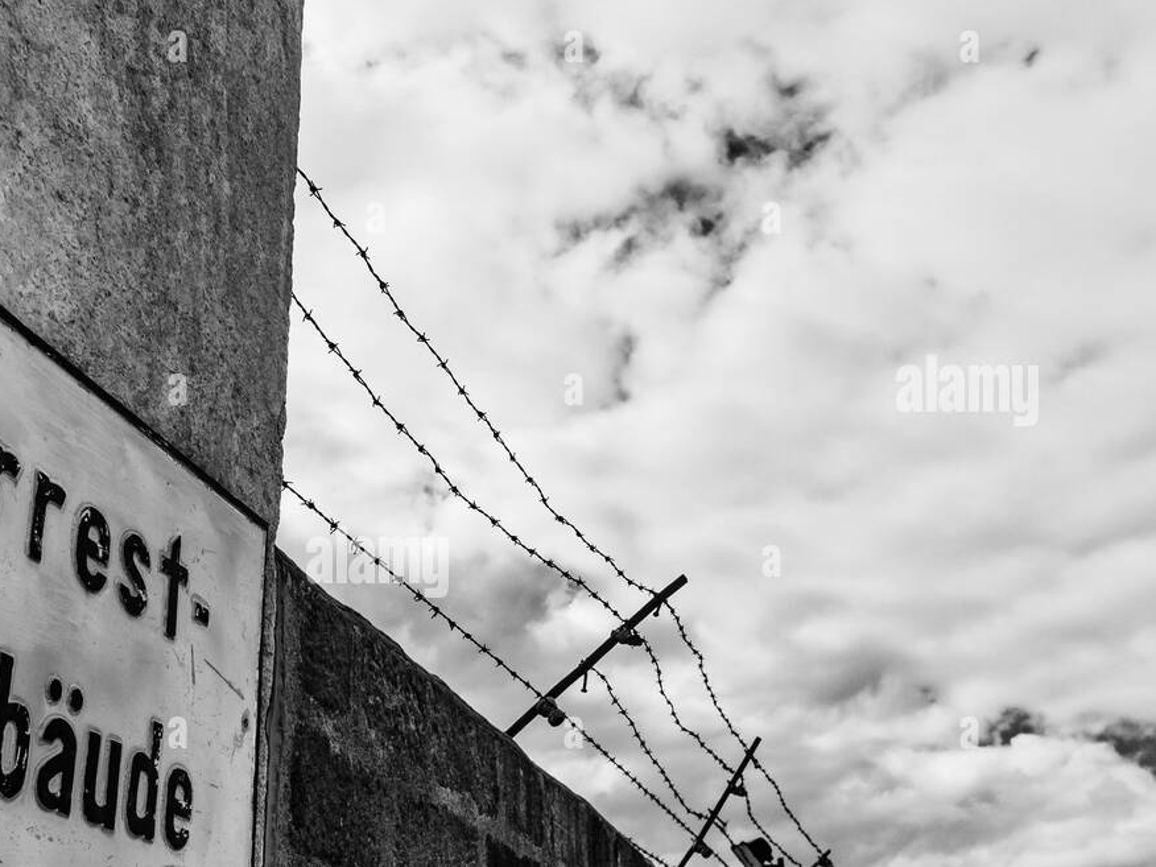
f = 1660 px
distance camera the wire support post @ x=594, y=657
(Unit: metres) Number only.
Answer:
4.639
